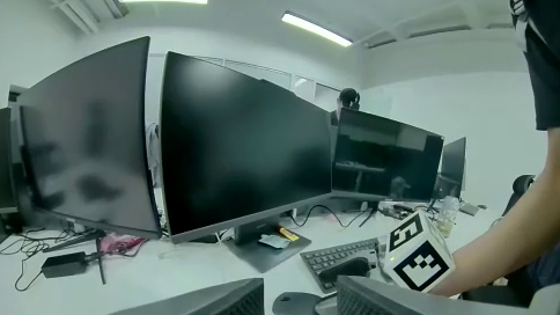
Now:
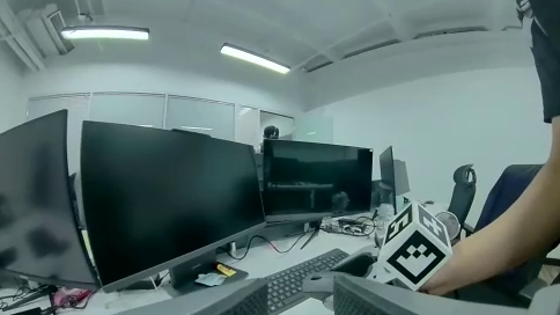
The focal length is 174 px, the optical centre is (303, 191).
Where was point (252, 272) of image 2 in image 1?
[315, 241]
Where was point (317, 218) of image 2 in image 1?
[376, 199]
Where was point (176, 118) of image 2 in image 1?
hidden
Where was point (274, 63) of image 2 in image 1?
[336, 35]
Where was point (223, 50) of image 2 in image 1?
[285, 18]
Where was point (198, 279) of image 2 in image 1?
[262, 239]
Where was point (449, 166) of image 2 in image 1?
[507, 172]
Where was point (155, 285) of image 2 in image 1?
[218, 239]
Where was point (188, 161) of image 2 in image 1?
[274, 116]
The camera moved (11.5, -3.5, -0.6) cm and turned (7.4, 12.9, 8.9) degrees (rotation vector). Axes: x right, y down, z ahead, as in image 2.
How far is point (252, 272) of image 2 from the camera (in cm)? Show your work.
In image 1: (315, 241)
Lens distortion: too large to triangulate
Depth by eye: about 54.1 cm
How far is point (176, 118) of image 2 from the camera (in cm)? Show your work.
In image 1: hidden, so can't triangulate
Depth by eye: about 229.6 cm
